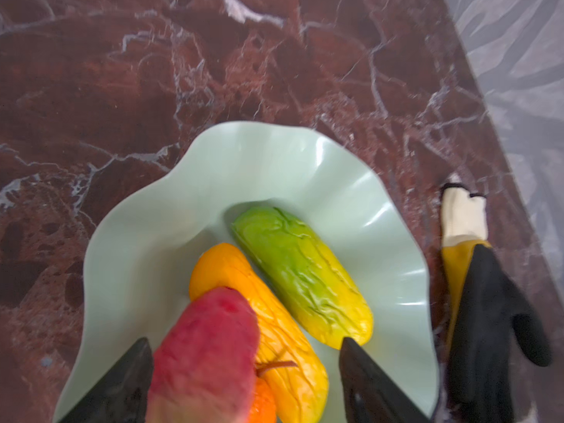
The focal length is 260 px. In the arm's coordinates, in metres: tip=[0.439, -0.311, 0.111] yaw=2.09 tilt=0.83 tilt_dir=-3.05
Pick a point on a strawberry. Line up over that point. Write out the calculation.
Strawberry: at (209, 347)
Spot straight below the gripper: (223, 343)
Error right in the picture ≈ -0.006 m
Error up in the picture ≈ 0.000 m
Picture right, in the arm's axes = (cos(yaw), sin(yaw)) = (cos(2.09), sin(2.09)) = (-0.496, 0.868)
Picture up, in the arm's axes = (-sin(yaw), cos(yaw)) = (-0.868, -0.496)
Move = error right × picture right + error up × picture up = -0.006 × (-0.496, 0.868) + 0.000 × (-0.868, -0.496) = (0.003, -0.005) m
New position = tip + move = (0.439, -0.311) + (0.003, -0.005) = (0.442, -0.316) m
Length of the move = √(0.003² + (-0.005)²) = 0.006 m
Lined up before moving (within 0.02 m)? 0.006 < 0.02, so yes
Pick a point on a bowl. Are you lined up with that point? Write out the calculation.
Bowl: at (276, 155)
Spot straight below the gripper: (223, 343)
Error right in the picture ≈ 0.041 m
Error up in the picture ≈ 0.098 m
Picture right, in the arm's axes = (cos(yaw), sin(yaw)) = (cos(2.09), sin(2.09)) = (-0.496, 0.868)
Picture up, in the arm's axes = (-sin(yaw), cos(yaw)) = (-0.868, -0.496)
Move = error right × picture right + error up × picture up = 0.041 × (-0.496, 0.868) + 0.098 × (-0.868, -0.496) = (-0.105, -0.013) m
New position = tip + move = (0.439, -0.311) + (-0.105, -0.013) = (0.334, -0.324) m
Length of the move = √((-0.105)² + (-0.013)²) = 0.106 m
Lined up (within 0.02 m)? 0.106 ≥ 0.02, so no
